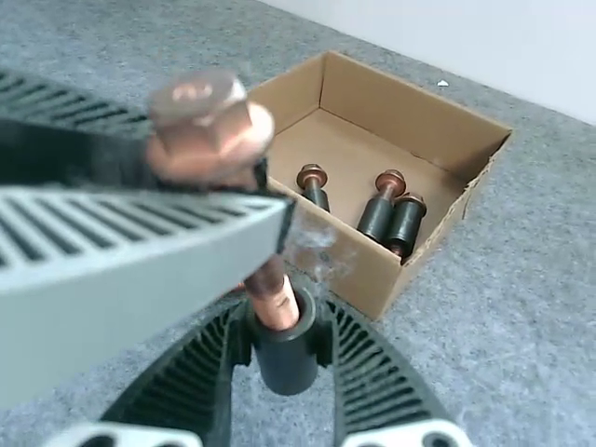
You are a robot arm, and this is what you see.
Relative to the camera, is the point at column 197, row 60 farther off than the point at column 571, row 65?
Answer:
yes
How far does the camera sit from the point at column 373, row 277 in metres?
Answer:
approximately 0.202 m
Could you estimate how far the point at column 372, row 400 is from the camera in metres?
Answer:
approximately 0.084 m
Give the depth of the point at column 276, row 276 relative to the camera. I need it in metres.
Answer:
approximately 0.097 m
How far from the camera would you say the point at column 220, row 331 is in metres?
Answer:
approximately 0.105 m
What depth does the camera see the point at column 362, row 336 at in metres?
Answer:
approximately 0.103 m
